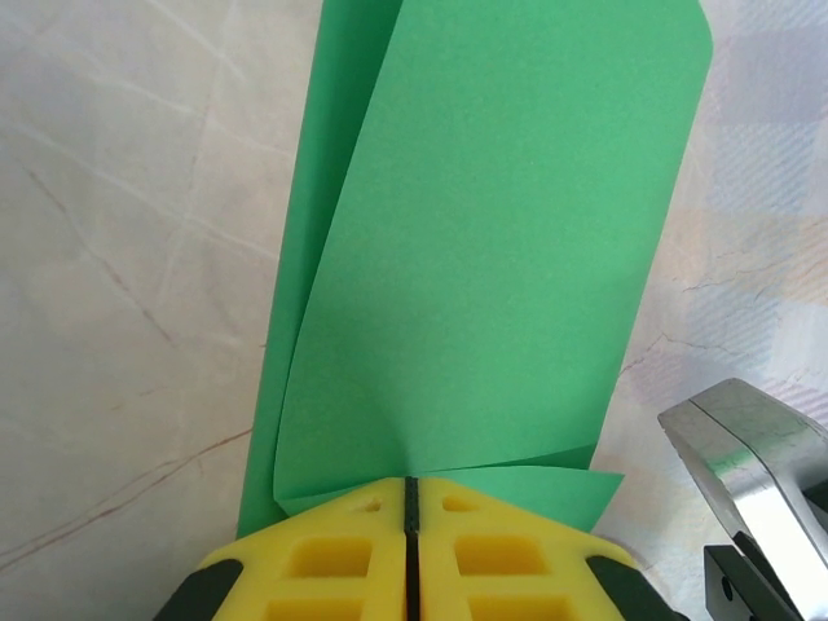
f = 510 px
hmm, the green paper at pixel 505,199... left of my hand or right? right
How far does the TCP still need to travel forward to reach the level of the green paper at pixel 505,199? about 2.6 centimetres
